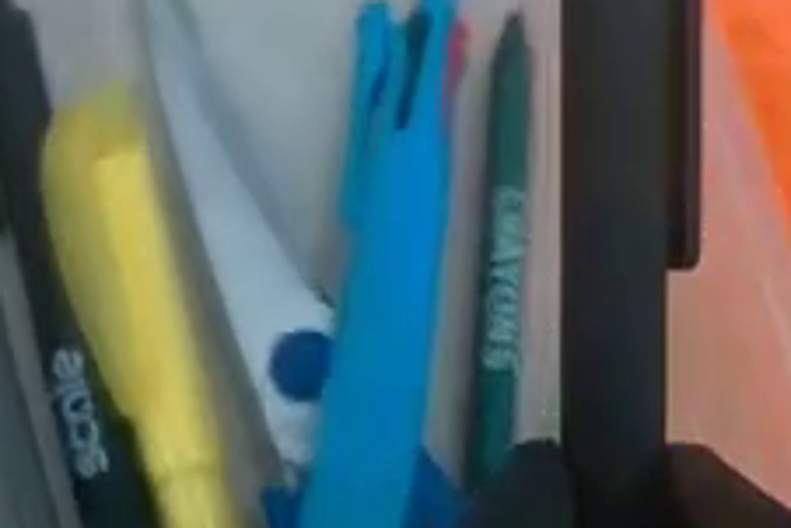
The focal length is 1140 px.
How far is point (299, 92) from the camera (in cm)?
19.3
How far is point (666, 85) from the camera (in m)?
0.105
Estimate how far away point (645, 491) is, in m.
0.098
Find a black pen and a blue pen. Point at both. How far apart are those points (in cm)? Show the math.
Black pen: pixel (5, 103), depth ~ 16.9 cm
Blue pen: pixel (355, 515), depth ~ 14.8 cm
Difference across the image ~ 7.9 cm
Depth difference = 16.9 - 14.8 = 2.1 cm
Total distance = sqrt(difference across the image**2 + depth difference**2) = sqrt(7.9**2 + 2.1**2) = 8.2 cm
